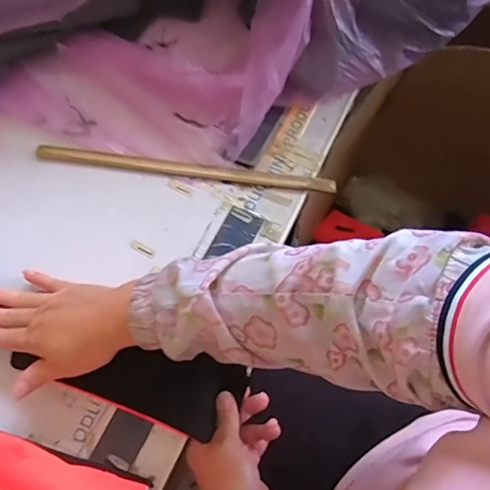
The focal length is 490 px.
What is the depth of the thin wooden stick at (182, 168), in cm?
55.7
